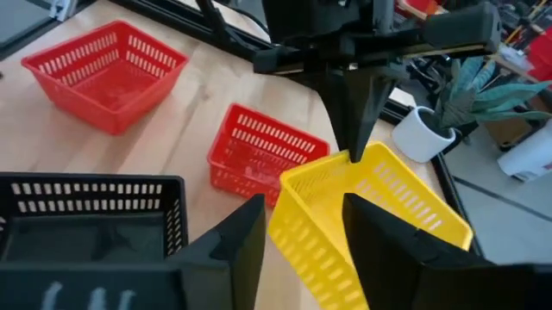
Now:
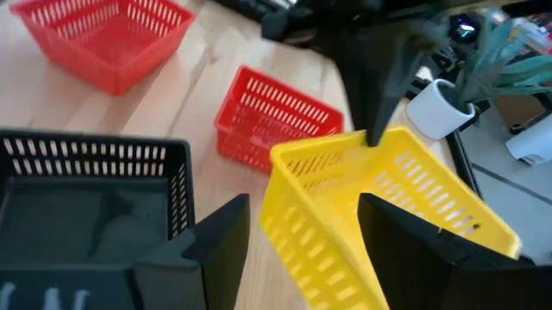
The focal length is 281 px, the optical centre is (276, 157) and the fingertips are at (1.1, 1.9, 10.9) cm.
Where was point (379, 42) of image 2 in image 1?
[354, 81]
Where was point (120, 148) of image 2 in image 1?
[119, 186]
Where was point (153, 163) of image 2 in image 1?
[149, 198]
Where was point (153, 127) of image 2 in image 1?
[149, 165]
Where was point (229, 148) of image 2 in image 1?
[222, 181]
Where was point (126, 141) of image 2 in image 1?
[124, 179]
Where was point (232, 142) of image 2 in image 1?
[224, 175]
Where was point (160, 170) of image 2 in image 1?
[157, 204]
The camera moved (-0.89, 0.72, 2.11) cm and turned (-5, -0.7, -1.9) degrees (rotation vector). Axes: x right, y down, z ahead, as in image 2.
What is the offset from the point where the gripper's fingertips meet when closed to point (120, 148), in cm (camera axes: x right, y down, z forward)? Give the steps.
In image 1: (119, 186)
Lens distortion: small
With the camera's turn undone = (119, 186) rotated by (5, 0.7, 1.9) degrees = (124, 156)
Parallax in y = 156 - 148 = 8 px, too small to triangulate
Depth ≈ 24.1 cm
Right of the camera = (x - centre x) × depth / focal length = (120 - 276) × 24.1 / 281 = -13.4 cm
Down from the camera = (y - centre y) × depth / focal length = (148 - 157) × 24.1 / 281 = -0.8 cm
Offset = (right, down, depth) - fingertips = (-13.4, -0.8, 24.1) - (1.1, 1.9, 10.9) = (-14.5, -2.7, 13.2) cm
Would closing now pinch that exact spot? no
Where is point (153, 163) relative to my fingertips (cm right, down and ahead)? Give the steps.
In image 1: (149, 198)
Lens distortion: small
With the camera's turn undone = (149, 198) rotated by (5, 0.7, 1.9) degrees = (153, 169)
Parallax in y = 169 - 163 = 6 px, too small to triangulate
Depth ≈ 26.2 cm
Right of the camera = (x - centre x) × depth / focal length = (153 - 276) × 26.2 / 281 = -11.5 cm
Down from the camera = (y - centre y) × depth / focal length = (163 - 157) × 26.2 / 281 = 0.6 cm
Offset = (right, down, depth) - fingertips = (-11.5, 0.6, 26.2) - (1.1, 1.9, 10.9) = (-12.6, -1.3, 15.3) cm
Would closing now pinch that exact spot? no
